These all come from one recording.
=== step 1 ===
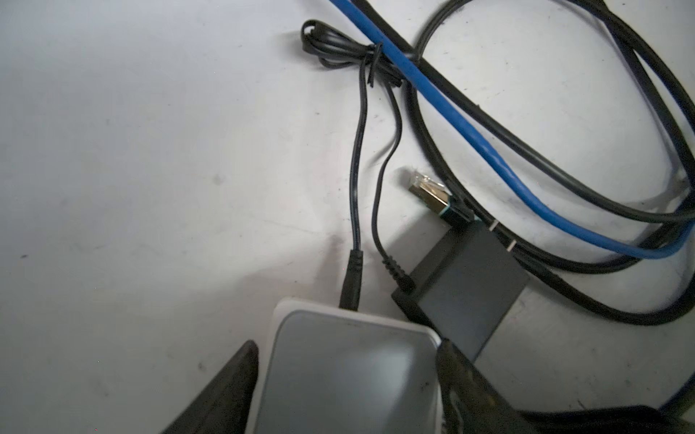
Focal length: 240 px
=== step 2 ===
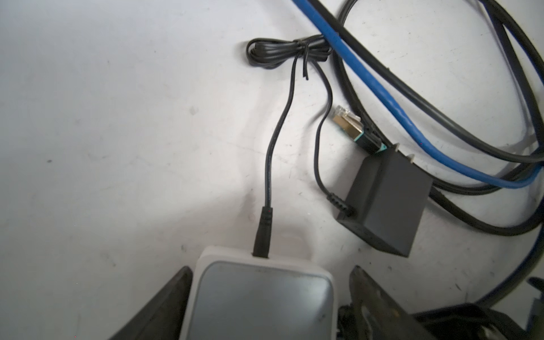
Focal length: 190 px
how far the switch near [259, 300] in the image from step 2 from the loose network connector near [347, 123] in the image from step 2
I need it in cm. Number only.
10.7
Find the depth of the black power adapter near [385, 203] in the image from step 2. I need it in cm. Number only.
10.6
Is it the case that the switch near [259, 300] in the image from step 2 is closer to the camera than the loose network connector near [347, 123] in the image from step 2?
yes
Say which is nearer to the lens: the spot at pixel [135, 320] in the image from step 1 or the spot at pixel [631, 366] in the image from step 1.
spot at pixel [135, 320] in the image from step 1
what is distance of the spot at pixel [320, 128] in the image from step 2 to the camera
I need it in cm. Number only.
13.1
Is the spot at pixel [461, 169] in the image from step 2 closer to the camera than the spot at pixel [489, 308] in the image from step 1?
no
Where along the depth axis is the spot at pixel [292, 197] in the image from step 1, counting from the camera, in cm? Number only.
10.9
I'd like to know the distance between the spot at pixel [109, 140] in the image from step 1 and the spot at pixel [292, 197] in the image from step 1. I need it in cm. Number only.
7.5
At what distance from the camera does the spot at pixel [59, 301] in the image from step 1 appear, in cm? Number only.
8.5
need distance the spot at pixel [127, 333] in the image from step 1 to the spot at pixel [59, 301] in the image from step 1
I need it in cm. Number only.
2.5
